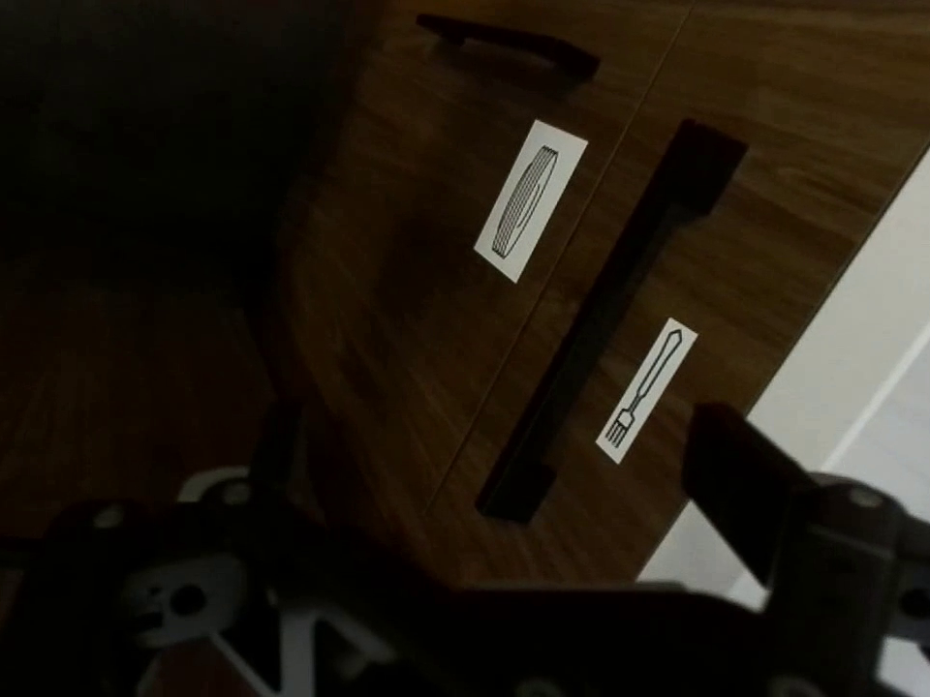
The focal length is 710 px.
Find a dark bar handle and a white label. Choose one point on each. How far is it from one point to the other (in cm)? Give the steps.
Dark bar handle: pixel (693, 172), depth ≈ 32.2 cm
White label: pixel (676, 337), depth ≈ 33.2 cm
Difference in the image plane ≈ 7.5 cm
Depth difference = 33.2 − 32.2 = 1.0 cm
Straight-line distance = √(difference in the image plane² + depth difference²) = √(7.5² + 1.0²) = 7.6 cm
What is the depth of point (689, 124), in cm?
31.6
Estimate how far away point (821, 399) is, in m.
0.27
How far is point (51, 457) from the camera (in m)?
0.45
